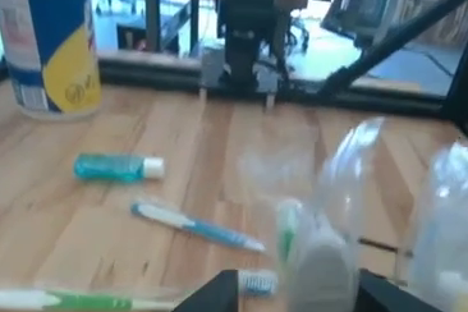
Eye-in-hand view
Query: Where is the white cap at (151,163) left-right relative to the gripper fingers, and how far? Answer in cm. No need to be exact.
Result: Around 13cm left.
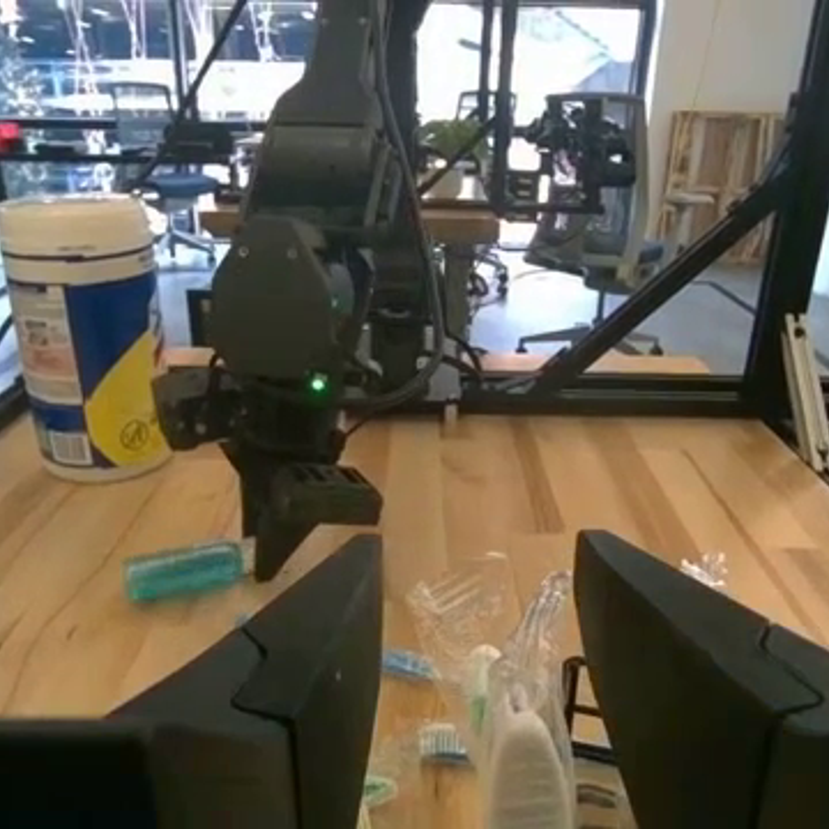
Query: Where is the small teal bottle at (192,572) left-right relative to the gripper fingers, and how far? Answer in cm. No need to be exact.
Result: Around 15cm left.
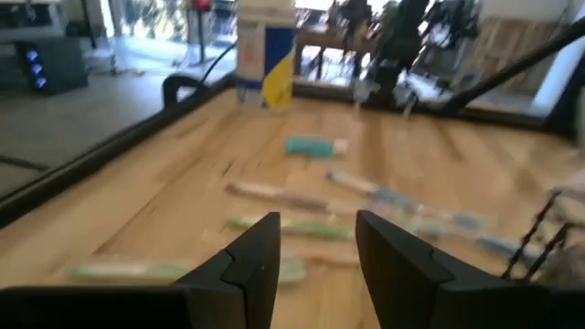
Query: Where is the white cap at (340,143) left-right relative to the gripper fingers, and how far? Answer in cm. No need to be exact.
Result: Around 6cm right.
